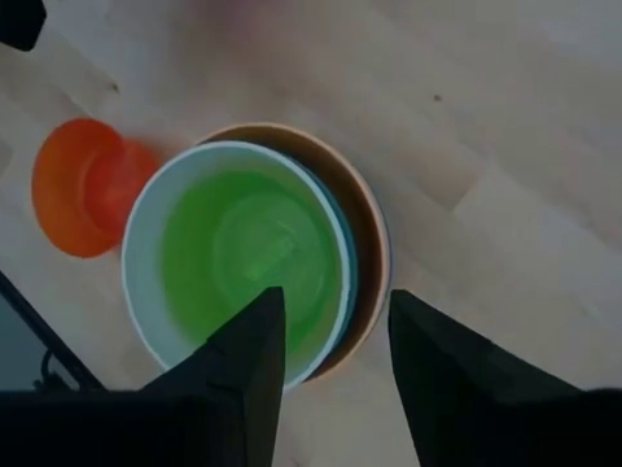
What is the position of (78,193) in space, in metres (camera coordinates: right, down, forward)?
(-0.225, -0.038, 0.394)

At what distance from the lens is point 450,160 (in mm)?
307

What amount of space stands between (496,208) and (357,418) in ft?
0.63

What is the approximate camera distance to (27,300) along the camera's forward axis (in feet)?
1.41

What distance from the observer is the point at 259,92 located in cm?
34.7

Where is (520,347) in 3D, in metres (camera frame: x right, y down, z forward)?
(0.146, 0.079, 0.298)

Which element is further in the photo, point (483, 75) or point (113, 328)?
point (113, 328)

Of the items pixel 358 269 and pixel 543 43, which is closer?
pixel 358 269

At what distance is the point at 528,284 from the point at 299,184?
7.01 inches

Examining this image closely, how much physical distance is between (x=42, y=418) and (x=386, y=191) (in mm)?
300

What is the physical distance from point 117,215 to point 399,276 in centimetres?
26.3

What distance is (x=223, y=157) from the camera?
0.25 m

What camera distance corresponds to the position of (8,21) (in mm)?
264

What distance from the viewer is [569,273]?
0.944ft

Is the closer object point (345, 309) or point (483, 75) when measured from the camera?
point (345, 309)

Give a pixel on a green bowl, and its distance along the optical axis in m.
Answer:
[250, 247], 0.315 m

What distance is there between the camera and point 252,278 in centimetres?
31.6

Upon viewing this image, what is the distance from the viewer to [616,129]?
278mm
